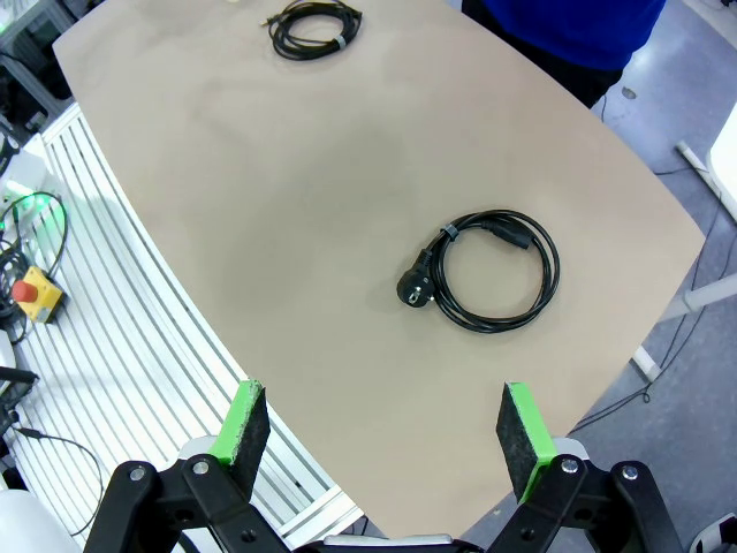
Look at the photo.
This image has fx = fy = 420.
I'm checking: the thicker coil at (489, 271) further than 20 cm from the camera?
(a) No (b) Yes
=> (b)
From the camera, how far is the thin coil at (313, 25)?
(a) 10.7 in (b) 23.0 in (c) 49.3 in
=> (b)
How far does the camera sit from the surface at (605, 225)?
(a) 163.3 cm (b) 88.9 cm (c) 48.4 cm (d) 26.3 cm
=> (c)
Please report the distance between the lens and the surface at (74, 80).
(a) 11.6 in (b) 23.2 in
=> (b)
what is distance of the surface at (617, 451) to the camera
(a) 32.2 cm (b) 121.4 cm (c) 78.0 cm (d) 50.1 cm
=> (b)
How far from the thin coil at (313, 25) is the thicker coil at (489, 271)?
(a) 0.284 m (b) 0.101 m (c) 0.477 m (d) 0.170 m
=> (c)
